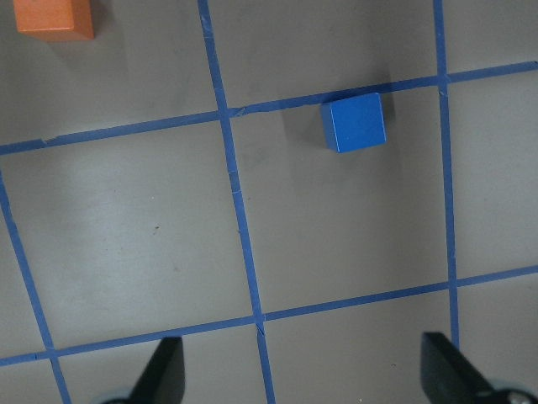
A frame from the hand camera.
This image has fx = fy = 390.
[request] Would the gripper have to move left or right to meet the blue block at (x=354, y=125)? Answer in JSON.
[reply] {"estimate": "right"}
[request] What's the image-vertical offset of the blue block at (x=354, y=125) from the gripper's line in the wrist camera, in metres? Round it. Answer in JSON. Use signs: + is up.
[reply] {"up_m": 0.11}
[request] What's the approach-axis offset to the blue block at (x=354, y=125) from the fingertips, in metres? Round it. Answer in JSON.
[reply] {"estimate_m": 0.23}
